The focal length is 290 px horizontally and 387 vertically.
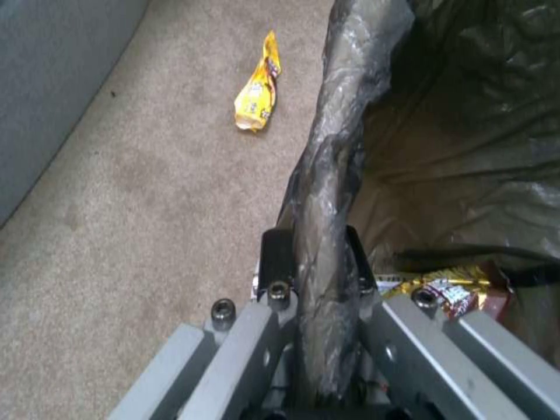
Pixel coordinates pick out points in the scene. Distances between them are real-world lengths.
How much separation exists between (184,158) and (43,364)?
0.316 m

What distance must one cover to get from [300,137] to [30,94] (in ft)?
1.473

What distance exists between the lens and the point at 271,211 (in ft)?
1.689

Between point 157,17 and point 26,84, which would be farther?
point 157,17

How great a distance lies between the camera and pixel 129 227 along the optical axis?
47.6 centimetres

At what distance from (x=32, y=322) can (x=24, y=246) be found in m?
0.097

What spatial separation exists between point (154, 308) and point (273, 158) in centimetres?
29.2

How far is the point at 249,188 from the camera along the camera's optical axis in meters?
0.533

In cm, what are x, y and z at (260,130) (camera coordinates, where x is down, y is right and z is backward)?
(-12.7, -3.7, -59.1)

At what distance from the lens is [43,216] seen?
0.461 metres

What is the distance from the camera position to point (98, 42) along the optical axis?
1.790 feet

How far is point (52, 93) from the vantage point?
0.462m

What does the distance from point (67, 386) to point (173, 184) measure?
272 mm

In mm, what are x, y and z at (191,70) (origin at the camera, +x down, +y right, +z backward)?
(-242, -200, -652)

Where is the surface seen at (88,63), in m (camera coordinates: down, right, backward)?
(-0.208, -0.354, -0.531)

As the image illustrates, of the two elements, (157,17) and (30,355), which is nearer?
(30,355)

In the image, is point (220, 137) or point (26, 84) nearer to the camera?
point (26, 84)

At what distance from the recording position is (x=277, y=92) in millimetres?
639

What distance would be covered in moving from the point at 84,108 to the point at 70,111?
0.134ft

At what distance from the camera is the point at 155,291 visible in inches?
17.32

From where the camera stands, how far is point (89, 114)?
56.1 cm
